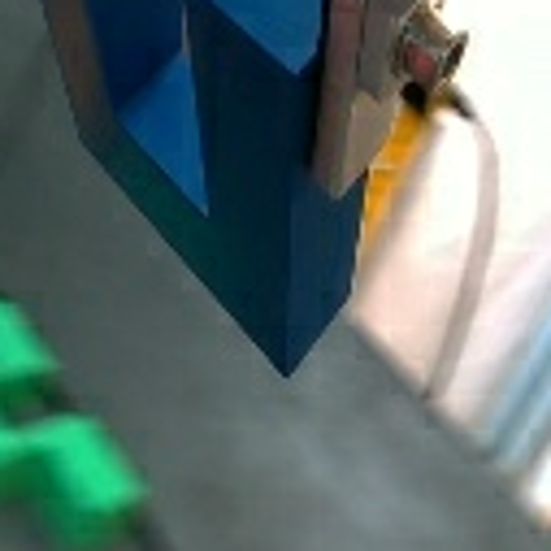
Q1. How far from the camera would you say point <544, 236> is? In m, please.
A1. It's 0.580 m away.

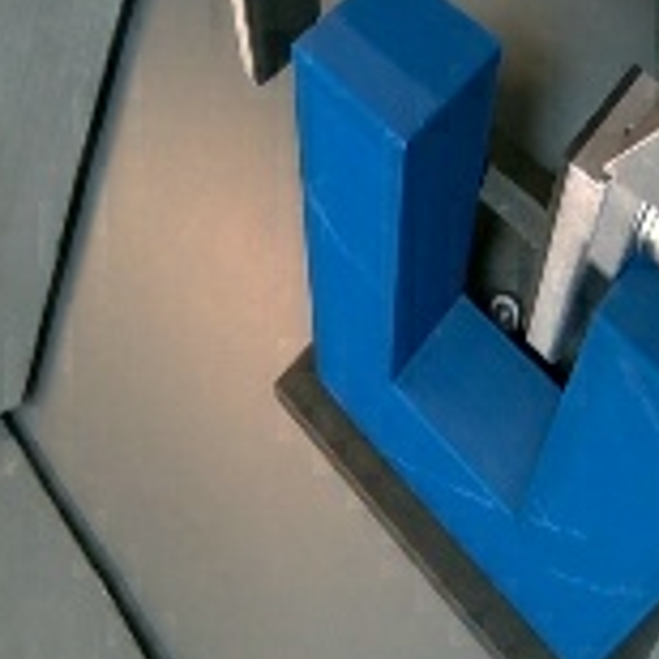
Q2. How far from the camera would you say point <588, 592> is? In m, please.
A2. It's 0.147 m away.

